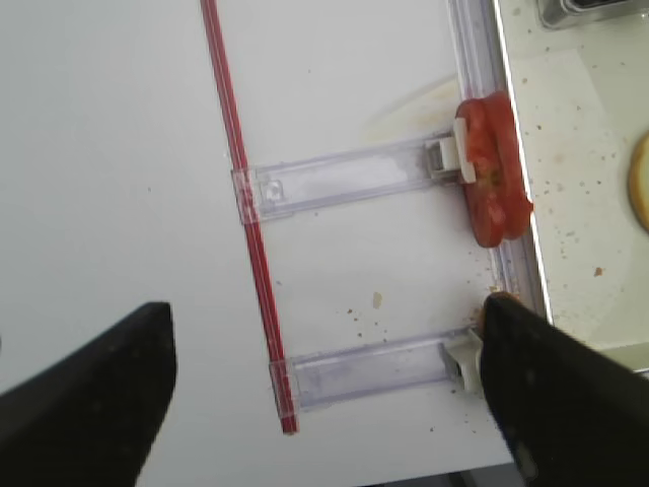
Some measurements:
How far must I translate sideways so my jaws align with the red strip at 215,36?
Left: 0.074 metres

Vertically, in the gripper's view, how far is the red strip at 215,36 from the jaws' center line?
Up: 0.063 metres

In the direction the gripper is pointing, how far off is the red strip at 215,36?
About 0.263 metres

